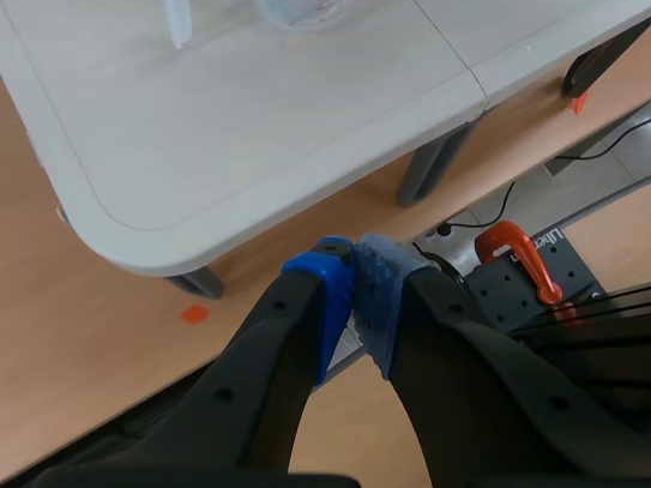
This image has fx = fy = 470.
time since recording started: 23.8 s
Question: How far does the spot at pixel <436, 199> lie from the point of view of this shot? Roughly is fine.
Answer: That's 0.53m.

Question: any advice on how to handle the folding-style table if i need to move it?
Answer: clear the things off the top first, then lift it evenly from both ends.

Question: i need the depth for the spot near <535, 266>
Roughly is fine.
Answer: Estimated at 0.47m.

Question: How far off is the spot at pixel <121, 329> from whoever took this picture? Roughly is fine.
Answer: I'd say 0.49m.

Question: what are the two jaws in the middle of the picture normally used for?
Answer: gripping and picking things up

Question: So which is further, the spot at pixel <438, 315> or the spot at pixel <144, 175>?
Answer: The spot at pixel <144, 175> is deeper.

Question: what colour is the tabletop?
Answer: white

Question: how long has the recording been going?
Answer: it's been going for 23.8 seconds.

